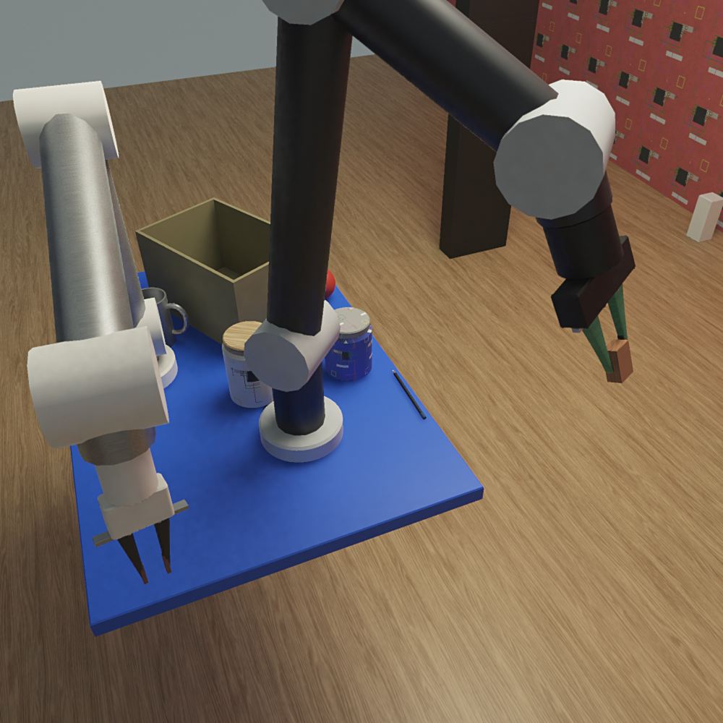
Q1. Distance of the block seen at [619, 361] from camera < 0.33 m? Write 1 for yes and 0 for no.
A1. 0

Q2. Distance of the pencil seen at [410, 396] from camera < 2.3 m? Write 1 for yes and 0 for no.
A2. 1

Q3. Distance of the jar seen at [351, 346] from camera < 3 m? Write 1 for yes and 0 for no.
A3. 1

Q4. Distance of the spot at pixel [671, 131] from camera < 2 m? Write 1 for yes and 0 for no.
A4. 0

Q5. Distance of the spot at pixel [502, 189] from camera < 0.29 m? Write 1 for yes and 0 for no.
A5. 0

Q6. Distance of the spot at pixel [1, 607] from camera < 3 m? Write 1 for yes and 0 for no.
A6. 1

